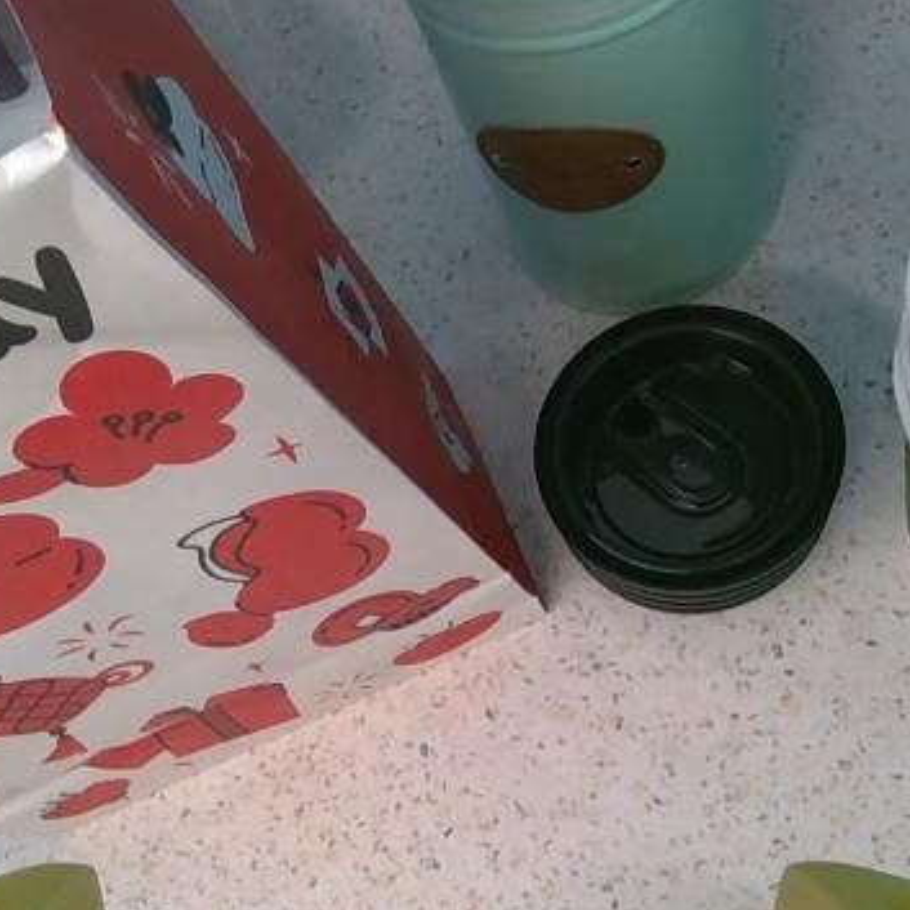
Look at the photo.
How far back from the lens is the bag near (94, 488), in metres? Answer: Roughly 0.185 metres.
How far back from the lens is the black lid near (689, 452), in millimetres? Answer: Roughly 315 millimetres.
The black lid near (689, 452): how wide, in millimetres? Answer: Roughly 89 millimetres.
